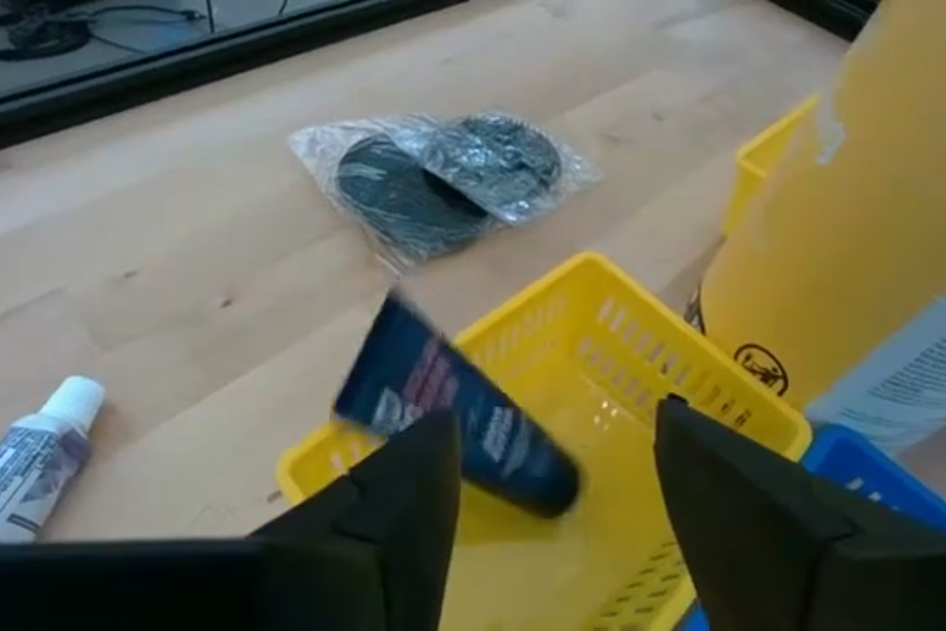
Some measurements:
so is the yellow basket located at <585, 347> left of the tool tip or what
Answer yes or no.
No
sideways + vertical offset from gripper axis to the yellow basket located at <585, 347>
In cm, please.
3 cm to the right, 4 cm down
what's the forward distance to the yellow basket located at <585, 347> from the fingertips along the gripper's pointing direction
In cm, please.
Around 14 cm
